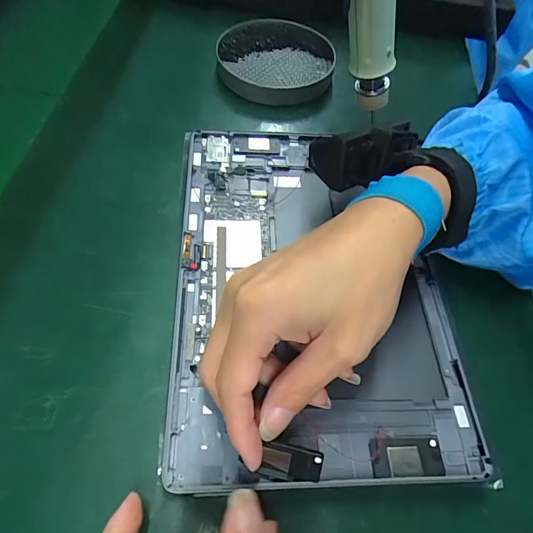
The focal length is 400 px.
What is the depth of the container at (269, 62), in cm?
39.9
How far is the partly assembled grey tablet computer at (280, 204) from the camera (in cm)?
26.9
